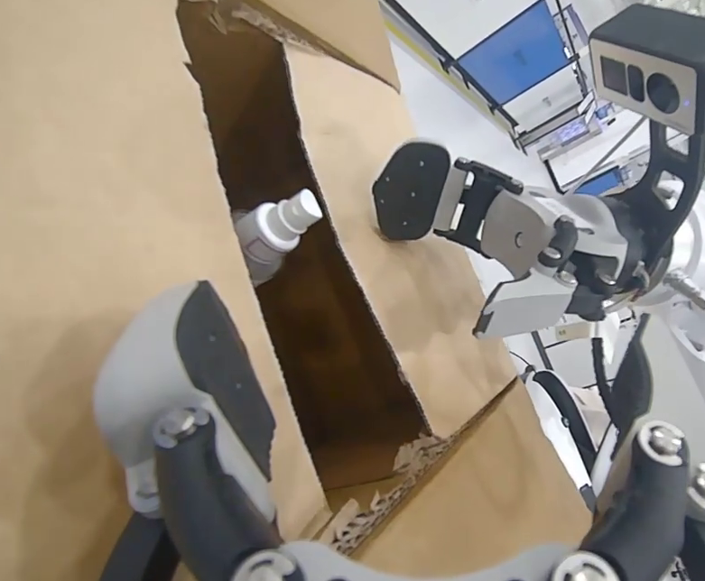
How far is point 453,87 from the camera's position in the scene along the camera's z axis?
11.895ft

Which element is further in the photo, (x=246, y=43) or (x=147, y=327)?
(x=246, y=43)

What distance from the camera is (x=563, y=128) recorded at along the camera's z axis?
4945 mm

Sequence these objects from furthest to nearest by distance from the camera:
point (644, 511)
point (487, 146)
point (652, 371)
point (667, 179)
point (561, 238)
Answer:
point (487, 146), point (667, 179), point (561, 238), point (652, 371), point (644, 511)

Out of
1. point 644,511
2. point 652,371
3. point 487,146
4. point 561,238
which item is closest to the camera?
point 644,511

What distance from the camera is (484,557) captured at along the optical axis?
0.166 meters

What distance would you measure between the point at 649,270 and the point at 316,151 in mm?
198

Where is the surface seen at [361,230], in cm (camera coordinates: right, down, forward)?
(0.5, -3.2, 23.0)

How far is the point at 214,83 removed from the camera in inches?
10.26

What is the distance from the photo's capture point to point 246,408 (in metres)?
0.104

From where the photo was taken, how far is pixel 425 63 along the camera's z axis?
3281mm

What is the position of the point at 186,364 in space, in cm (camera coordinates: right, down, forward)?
(-3.2, 1.4, 8.8)

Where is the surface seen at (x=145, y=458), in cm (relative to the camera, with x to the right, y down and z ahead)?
(-3.9, 3.2, 8.7)

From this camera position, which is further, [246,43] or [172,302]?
[246,43]

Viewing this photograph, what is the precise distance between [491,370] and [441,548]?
5.45 inches

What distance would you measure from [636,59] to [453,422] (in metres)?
0.189

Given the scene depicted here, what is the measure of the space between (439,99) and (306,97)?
331.9 cm

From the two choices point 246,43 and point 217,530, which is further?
point 246,43

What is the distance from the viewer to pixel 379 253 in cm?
23.5

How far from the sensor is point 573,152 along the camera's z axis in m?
5.057

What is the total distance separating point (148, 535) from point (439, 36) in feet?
12.589

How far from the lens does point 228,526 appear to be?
0.069 meters

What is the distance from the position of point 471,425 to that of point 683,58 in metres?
0.189
